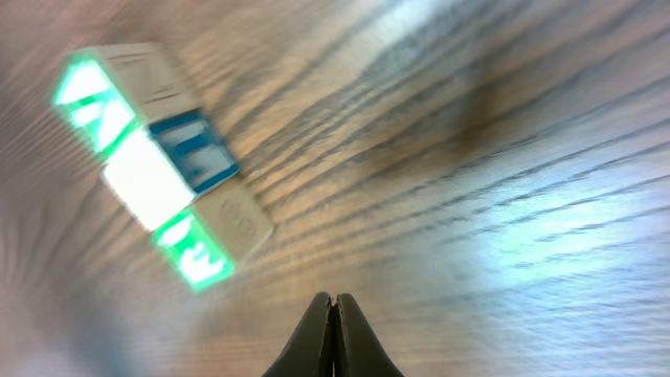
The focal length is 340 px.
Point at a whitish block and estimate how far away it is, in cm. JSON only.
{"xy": [228, 208], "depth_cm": 13.5}
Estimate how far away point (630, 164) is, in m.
0.095
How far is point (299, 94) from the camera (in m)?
0.122
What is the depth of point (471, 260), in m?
0.124
